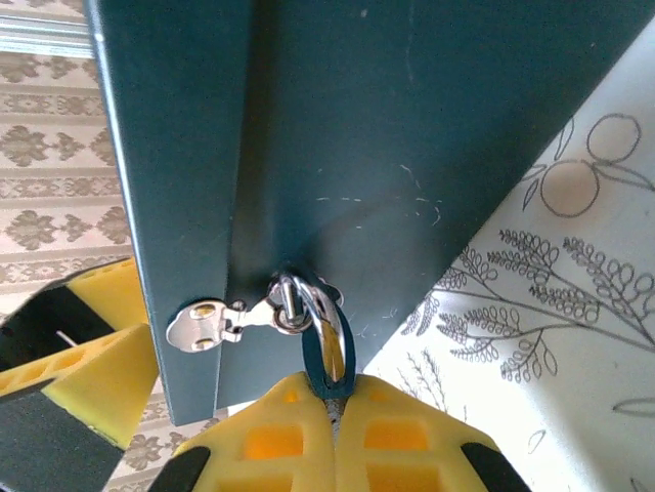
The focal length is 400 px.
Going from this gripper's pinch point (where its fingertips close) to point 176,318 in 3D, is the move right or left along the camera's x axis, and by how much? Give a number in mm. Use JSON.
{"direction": "left", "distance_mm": 34}

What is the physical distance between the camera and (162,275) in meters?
0.074

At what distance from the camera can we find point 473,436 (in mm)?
65

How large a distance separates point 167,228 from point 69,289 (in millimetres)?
210

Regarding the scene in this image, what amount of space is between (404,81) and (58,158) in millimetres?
804

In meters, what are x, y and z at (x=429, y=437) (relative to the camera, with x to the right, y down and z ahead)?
(0.016, 0.032, 0.066)

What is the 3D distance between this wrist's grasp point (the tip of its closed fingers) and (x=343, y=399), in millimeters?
15

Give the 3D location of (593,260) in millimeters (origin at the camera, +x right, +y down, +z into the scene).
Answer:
(47, 3, 70)

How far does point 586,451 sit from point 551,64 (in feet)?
0.227

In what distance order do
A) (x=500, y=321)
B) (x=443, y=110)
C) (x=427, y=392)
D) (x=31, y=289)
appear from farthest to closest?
(x=31, y=289) > (x=427, y=392) > (x=500, y=321) > (x=443, y=110)

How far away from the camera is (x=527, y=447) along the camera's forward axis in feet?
0.287

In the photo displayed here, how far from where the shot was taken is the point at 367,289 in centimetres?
10.5

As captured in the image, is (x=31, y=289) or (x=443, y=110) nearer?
(x=443, y=110)

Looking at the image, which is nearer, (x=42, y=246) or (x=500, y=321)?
(x=500, y=321)

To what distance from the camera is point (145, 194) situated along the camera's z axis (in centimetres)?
5.7

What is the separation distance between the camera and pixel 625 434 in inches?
2.65

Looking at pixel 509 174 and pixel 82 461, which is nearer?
pixel 509 174

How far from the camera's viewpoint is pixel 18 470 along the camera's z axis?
0.126m

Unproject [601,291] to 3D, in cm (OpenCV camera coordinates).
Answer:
(4.7, 0.8, 6.9)

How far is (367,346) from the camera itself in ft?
0.460

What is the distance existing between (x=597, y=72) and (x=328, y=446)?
75 millimetres

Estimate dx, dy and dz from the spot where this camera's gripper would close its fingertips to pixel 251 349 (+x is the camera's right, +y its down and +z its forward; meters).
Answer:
(-0.024, -0.006, 0.022)

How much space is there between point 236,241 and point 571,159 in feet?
0.207

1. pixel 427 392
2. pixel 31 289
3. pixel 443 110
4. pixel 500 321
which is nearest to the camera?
pixel 443 110

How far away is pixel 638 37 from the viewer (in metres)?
0.061

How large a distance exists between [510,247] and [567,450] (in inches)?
1.64

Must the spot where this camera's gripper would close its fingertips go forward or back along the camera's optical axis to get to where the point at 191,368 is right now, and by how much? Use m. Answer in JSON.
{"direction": "forward", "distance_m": 0.020}
